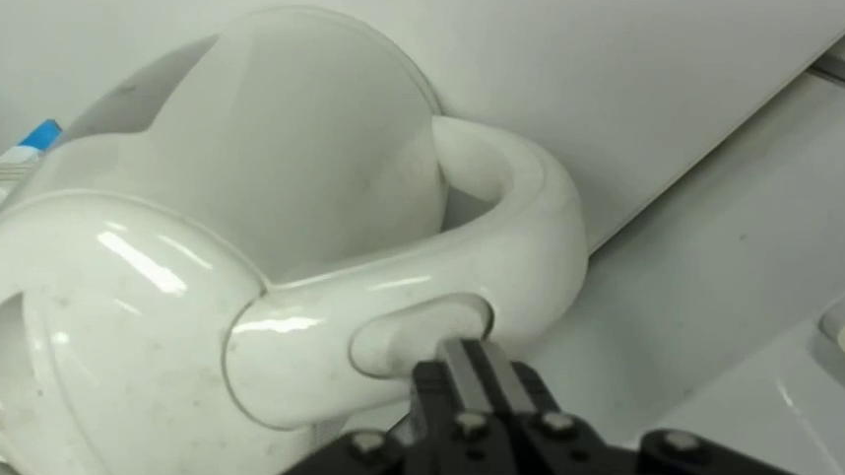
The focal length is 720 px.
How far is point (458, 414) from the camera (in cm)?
13.8
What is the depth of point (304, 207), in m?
0.21
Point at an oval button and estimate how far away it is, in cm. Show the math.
Pixel: (399, 340)
Opposite edges: (353, 366), (485, 300)
Apparent size = √((485 - 353)² + (366 - 300)²) = 148 px
Real size ≈ 3.7 cm
Depth = focal length · real size / apparent size = 720 · 3.7 / 148 = 18.0 cm
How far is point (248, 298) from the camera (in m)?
0.18
